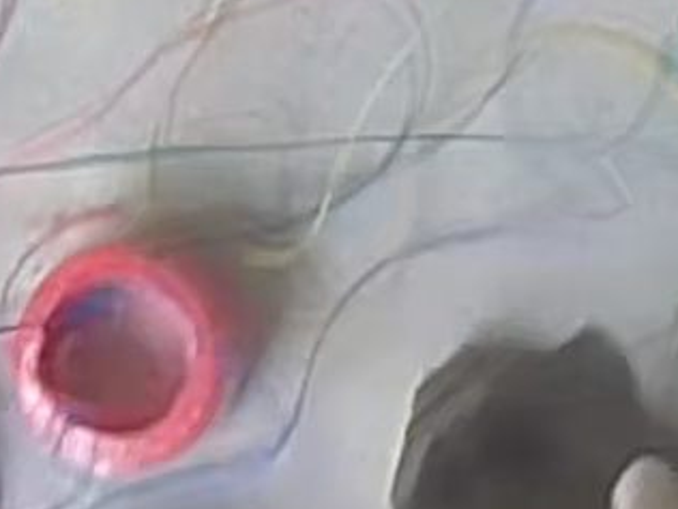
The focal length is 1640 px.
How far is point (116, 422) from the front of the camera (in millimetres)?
1421

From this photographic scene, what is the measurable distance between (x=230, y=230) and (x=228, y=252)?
0.064ft

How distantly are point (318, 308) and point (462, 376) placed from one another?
566 millimetres

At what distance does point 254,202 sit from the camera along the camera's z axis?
146.8 centimetres

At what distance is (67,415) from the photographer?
1.427 metres

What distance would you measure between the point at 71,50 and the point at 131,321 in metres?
0.266

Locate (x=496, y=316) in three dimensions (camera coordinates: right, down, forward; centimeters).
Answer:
(13.6, 5.3, 141.8)

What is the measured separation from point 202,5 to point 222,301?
0.888ft

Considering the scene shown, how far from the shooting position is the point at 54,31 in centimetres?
151.6

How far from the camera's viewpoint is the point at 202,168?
1488 millimetres

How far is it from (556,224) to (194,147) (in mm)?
337

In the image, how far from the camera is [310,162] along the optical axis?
4.761 feet

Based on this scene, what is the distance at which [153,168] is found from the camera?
1.504 metres

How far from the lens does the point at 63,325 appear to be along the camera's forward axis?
4.766 ft

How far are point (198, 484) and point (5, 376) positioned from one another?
0.721 ft

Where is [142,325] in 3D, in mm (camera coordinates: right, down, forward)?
(-170, 61, 1433)

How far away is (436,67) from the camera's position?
141.3cm

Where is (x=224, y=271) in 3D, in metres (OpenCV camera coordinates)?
(-0.102, 0.015, 1.463)
